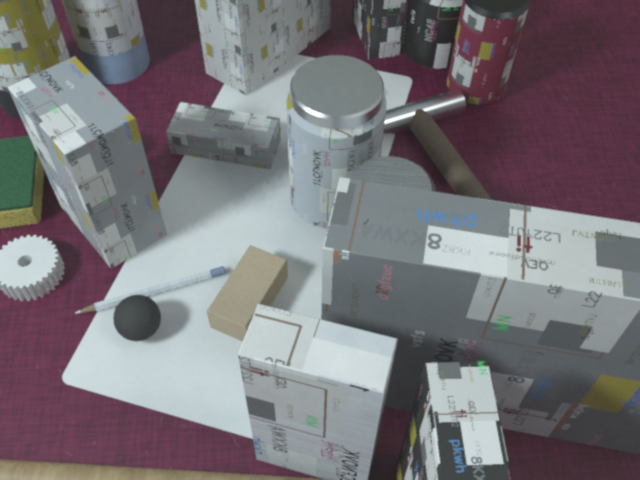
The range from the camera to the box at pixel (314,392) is forty-three centimetres.
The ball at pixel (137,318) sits fifty-nine centimetres from the camera.
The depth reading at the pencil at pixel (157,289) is sixty-four centimetres.
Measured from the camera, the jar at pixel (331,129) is fifty-nine centimetres away.
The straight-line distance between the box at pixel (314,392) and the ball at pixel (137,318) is twenty-two centimetres.
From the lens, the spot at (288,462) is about fifty-four centimetres away.
